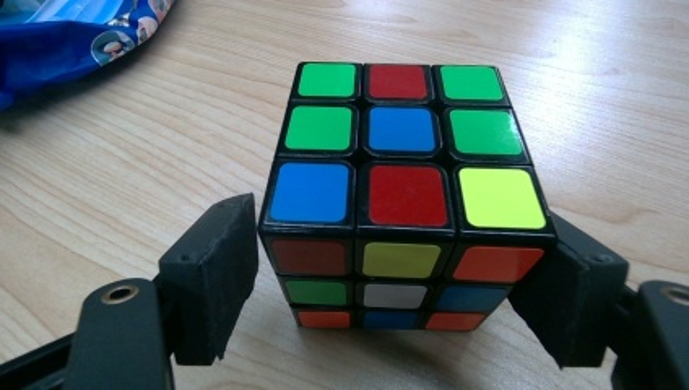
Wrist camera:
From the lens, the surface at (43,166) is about 15 cm away.
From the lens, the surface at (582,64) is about 19 cm away.
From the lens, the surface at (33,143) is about 16 cm away.
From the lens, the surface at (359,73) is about 9 cm away.
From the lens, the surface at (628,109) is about 17 cm away.
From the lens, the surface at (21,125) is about 17 cm away.
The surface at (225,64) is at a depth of 20 cm.
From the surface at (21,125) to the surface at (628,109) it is 29 cm.
